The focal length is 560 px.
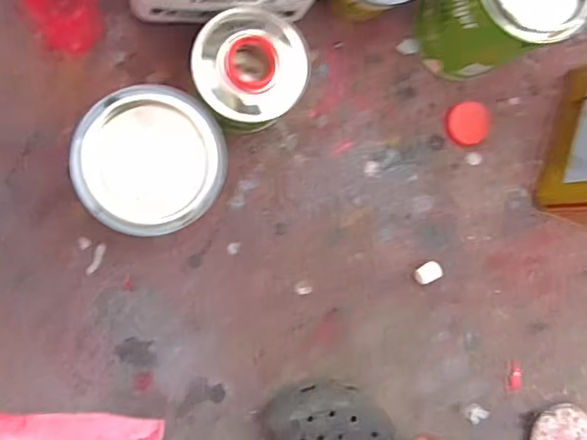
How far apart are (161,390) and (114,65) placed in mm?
315

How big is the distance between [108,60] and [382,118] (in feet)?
0.916

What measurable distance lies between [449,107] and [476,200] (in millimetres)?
103

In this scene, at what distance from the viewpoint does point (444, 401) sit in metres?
0.601

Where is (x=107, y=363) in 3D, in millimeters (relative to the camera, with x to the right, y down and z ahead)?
(-179, 137, 529)

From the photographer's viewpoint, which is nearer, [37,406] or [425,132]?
[37,406]

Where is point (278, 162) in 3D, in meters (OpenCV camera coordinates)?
(-0.016, -0.058, 0.565)

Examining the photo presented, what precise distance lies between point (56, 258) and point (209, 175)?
0.204 meters

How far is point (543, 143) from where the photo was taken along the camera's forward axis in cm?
64.1

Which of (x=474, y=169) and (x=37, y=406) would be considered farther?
(x=474, y=169)

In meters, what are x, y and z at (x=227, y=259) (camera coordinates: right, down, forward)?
(-0.066, 0.039, 0.550)

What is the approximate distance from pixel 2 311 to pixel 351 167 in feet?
1.200

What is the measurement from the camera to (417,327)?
23.54 inches

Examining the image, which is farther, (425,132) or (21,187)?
(425,132)

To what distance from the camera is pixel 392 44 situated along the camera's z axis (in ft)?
1.966

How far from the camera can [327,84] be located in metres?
0.579

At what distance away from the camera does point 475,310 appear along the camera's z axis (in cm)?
61.4

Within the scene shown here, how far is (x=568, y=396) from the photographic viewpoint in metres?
0.634

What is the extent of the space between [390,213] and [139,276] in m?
0.263

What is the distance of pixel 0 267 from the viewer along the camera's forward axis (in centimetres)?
50.7

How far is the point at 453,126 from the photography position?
60.2cm
